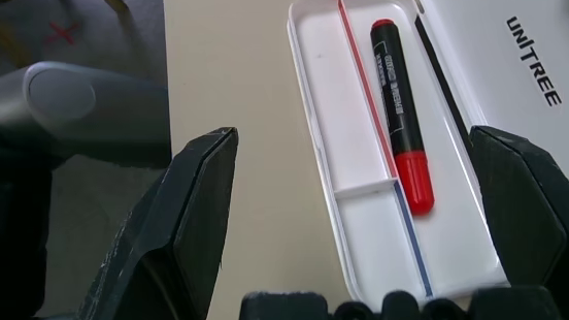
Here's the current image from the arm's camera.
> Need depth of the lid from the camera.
approx. 19.9 centimetres
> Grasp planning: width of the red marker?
approx. 1.7 centimetres
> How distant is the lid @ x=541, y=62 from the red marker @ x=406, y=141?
approx. 7.9 centimetres
